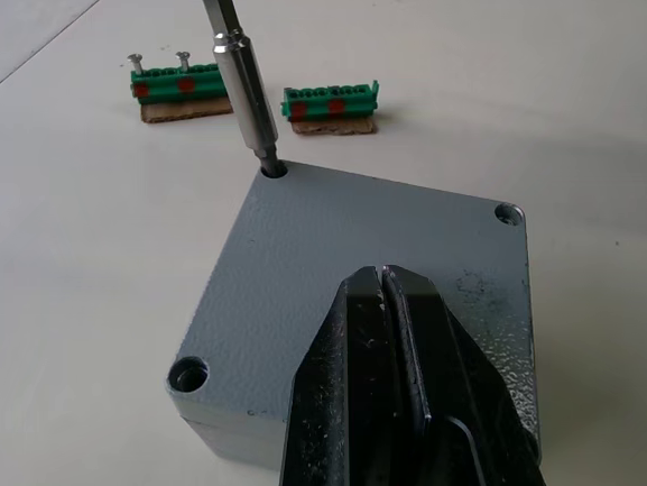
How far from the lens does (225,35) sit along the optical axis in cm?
10.1

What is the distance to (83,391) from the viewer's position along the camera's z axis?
0.462 ft

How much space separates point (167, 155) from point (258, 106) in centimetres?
10.5

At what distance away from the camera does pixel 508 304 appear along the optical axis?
0.103 metres

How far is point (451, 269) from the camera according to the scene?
0.109 meters

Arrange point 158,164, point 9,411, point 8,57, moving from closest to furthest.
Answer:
point 9,411
point 158,164
point 8,57

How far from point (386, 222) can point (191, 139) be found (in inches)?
5.20

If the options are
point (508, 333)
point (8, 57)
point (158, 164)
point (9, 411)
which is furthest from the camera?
point (8, 57)

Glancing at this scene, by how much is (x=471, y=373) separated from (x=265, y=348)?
46mm

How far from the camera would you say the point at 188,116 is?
0.220m

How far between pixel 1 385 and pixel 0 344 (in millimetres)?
15

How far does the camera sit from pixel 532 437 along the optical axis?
8.0cm

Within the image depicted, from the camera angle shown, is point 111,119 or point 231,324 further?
point 111,119

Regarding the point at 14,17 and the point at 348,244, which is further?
the point at 14,17

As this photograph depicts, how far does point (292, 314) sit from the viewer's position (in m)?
0.101

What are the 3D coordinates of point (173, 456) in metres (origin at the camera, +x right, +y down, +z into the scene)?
(-0.045, 0.064, 0.131)

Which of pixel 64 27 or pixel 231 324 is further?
pixel 64 27

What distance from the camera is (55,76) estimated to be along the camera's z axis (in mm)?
232

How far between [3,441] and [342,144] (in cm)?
17.4

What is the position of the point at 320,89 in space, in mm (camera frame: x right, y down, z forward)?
(-2, -76, 220)

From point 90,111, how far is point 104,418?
0.499 feet

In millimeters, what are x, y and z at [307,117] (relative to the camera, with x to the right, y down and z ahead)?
(-8, -62, 220)

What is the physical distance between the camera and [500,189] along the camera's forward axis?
211 mm
